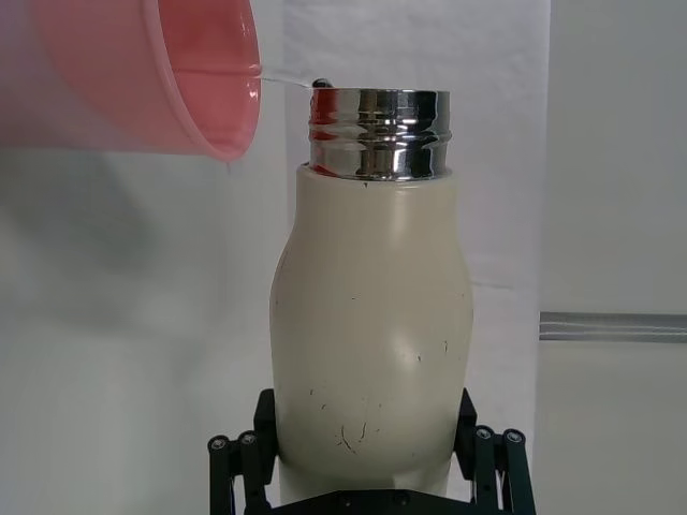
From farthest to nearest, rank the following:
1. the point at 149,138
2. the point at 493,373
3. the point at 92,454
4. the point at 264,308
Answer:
1. the point at 493,373
2. the point at 264,308
3. the point at 92,454
4. the point at 149,138

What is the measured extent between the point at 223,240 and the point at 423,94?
222 mm

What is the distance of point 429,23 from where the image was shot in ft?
1.606

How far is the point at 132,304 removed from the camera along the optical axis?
0.205 meters

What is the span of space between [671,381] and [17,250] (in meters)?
0.912

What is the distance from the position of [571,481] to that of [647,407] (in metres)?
0.191

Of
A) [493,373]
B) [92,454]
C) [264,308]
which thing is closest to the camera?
[92,454]

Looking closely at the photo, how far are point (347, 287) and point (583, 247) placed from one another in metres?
0.700

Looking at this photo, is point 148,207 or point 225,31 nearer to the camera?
point 225,31

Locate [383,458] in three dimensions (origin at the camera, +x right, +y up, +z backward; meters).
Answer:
(0.012, -0.064, -0.139)

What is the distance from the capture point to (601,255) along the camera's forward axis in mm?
699

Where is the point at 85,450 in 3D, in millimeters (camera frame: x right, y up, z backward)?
(-109, -77, -174)

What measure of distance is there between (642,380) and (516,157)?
51.1cm

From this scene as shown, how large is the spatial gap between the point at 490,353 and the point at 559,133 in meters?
0.391

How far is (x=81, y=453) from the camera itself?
0.172 metres

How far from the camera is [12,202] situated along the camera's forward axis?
14.4 cm

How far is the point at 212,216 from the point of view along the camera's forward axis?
0.287 meters

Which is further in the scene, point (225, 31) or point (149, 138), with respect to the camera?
point (225, 31)

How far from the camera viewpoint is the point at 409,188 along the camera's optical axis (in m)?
0.115

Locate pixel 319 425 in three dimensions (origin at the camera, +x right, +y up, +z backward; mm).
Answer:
(-10, -53, -139)

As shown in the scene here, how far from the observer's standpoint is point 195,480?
0.261 meters

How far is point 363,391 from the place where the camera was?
130mm

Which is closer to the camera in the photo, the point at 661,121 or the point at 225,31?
the point at 225,31
